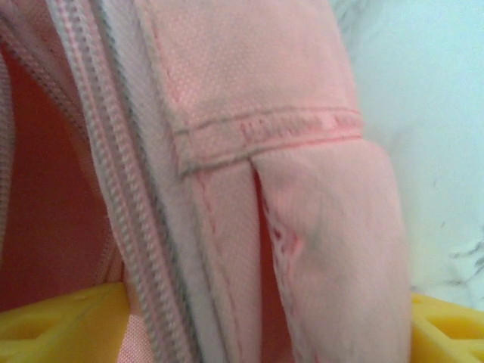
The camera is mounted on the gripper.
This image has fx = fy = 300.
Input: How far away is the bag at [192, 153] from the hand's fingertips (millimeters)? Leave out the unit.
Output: 56
